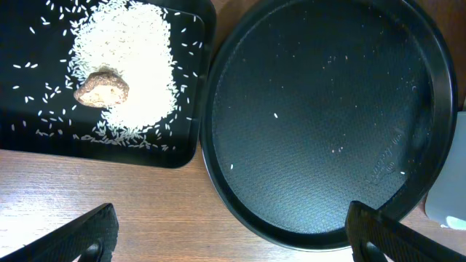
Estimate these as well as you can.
**What planar move lines the claw up with the black tray at <41, 47>, no forward motion?**
Translate 21.0 cm to the left and 4.2 cm up.

**How far in front of the end effector tip, along its axis, is the black tray at <41, 47>?**
19.7 cm ahead.

